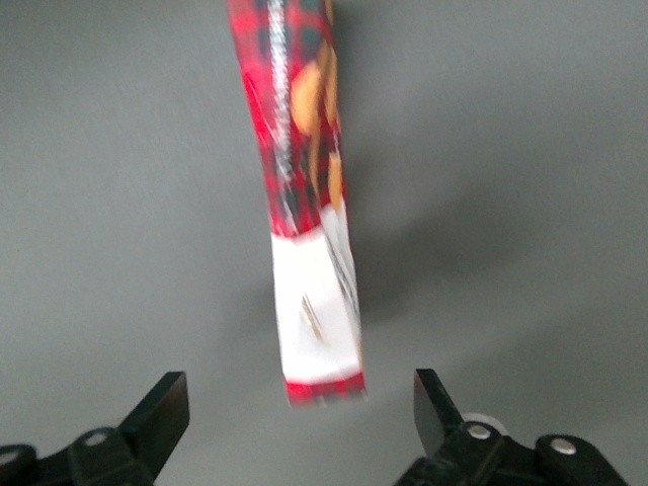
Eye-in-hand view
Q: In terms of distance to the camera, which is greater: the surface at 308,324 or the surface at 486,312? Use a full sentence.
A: When the surface at 308,324 and the surface at 486,312 are compared by camera distance, the farther is the surface at 486,312.
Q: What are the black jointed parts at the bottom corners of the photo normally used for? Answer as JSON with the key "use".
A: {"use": "gripping and picking up objects"}
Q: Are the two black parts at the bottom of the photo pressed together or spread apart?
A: spread apart
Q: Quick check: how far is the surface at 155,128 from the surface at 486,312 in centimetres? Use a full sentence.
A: The distance from the surface at 155,128 to the surface at 486,312 is 27.1 cm.
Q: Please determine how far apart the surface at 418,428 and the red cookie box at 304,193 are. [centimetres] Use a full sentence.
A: The vector from the surface at 418,428 to the red cookie box at 304,193 has a length of 10.1 cm.
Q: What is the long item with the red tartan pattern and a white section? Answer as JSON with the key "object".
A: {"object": "food package"}
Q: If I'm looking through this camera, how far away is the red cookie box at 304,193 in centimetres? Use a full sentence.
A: The depth of the red cookie box at 304,193 is 16.6 cm.
